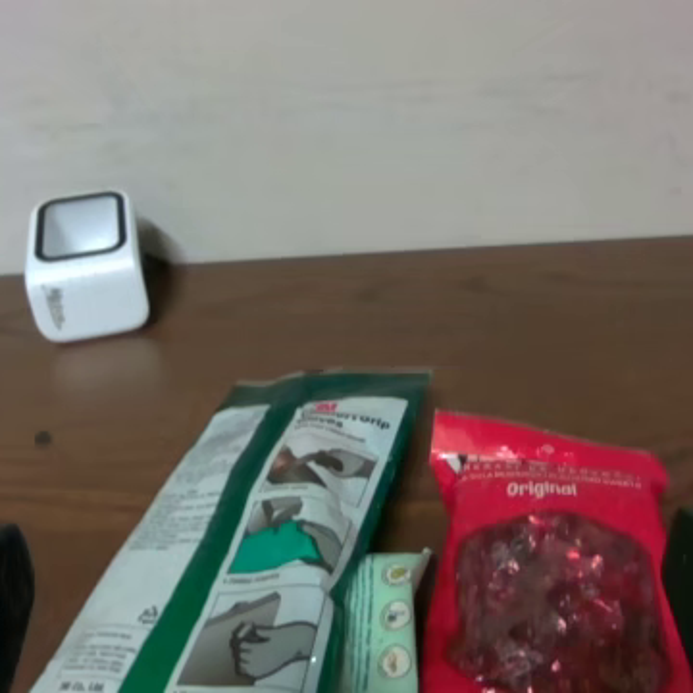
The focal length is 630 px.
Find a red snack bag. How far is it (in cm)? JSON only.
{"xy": [549, 616], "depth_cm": 23.4}
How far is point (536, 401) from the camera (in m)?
0.40
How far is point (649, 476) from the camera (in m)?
0.28
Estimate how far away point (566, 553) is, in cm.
25.2
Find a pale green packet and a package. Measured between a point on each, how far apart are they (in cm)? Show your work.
Pale green packet: pixel (378, 647), depth ≈ 23.1 cm
Package: pixel (208, 616), depth ≈ 24.1 cm
Offset across the image ≈ 6.5 cm
Depth offset = 24.1 − 23.1 = 1.0 cm
Straight-line distance = √(offset across the image² + depth offset²) = √(6.5² + 1.0²) = 6.6 cm
